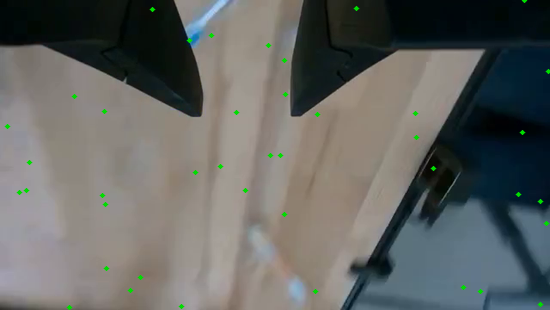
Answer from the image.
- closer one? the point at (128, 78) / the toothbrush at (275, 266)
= point at (128, 78)
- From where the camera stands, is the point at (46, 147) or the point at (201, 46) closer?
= point at (201, 46)
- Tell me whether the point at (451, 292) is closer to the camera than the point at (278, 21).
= no
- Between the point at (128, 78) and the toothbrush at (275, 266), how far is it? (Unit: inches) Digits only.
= 15.0
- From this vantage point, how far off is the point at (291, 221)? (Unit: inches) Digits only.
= 14.0
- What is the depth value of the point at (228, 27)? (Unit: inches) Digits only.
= 9.4
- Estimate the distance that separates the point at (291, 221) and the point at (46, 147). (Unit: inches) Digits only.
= 11.6
